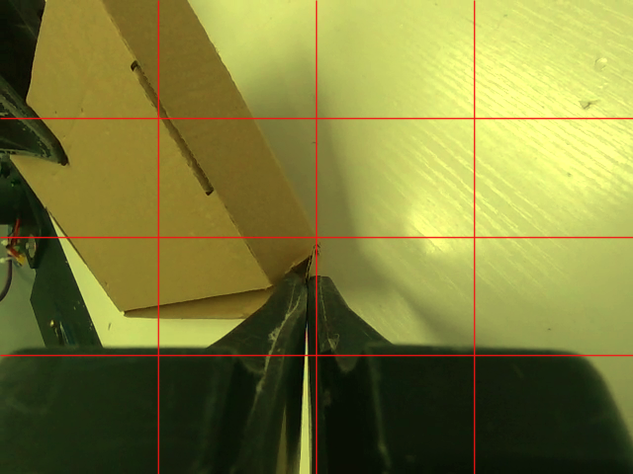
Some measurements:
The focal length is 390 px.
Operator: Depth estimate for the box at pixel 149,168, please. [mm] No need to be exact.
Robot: 170
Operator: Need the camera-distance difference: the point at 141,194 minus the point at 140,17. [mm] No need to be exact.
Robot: 50
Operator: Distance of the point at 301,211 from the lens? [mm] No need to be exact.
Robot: 166
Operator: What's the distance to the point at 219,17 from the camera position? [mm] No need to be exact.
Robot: 247
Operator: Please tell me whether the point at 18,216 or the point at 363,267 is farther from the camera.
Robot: point at 18,216
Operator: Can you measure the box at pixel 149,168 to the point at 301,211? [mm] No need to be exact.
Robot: 71
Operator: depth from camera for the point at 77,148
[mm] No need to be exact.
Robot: 201
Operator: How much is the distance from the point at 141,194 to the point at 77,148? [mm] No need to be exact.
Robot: 49
